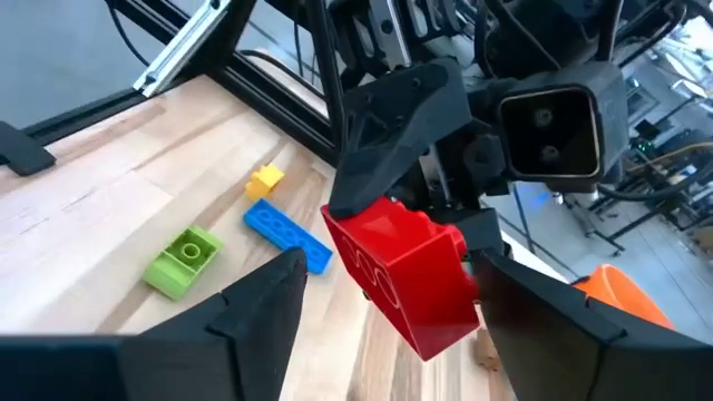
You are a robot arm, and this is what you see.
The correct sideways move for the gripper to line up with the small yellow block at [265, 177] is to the left.
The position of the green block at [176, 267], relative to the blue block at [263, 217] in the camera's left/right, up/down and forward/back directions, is 43 millimeters to the left, 34 millimeters down and 89 millimeters back.
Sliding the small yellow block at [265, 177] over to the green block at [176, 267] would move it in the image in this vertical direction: down.
